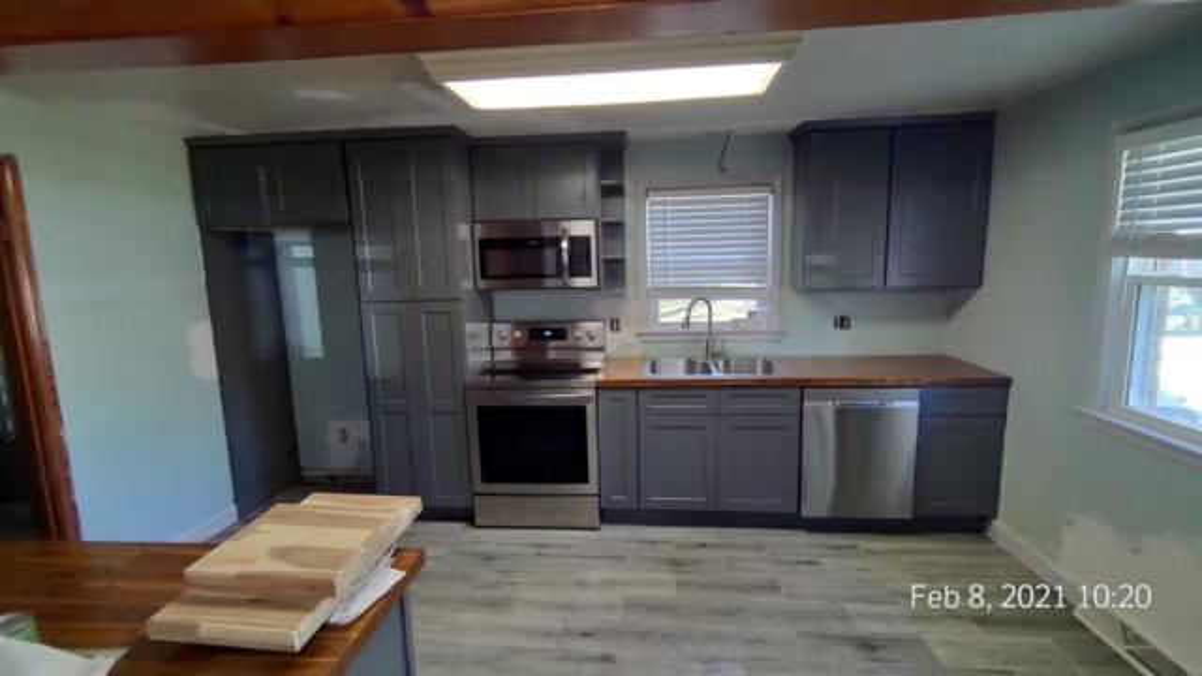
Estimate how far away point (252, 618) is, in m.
0.928
